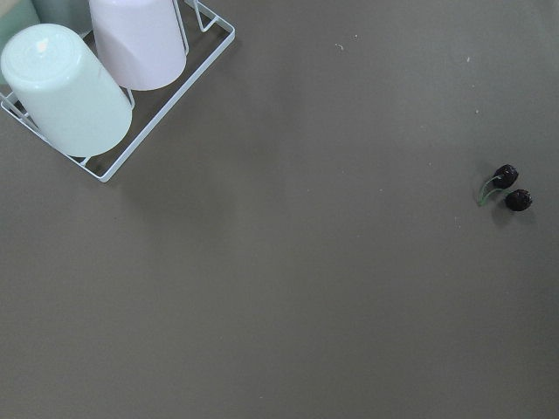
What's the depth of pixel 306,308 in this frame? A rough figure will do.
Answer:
approximately 0.42 m
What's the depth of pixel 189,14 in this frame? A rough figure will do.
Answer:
approximately 0.47 m
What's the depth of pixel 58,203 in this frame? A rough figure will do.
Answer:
approximately 0.41 m
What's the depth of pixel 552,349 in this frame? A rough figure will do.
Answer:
approximately 0.44 m
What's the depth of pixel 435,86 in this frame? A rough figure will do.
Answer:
approximately 0.50 m
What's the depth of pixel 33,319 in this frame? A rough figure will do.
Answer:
approximately 0.38 m
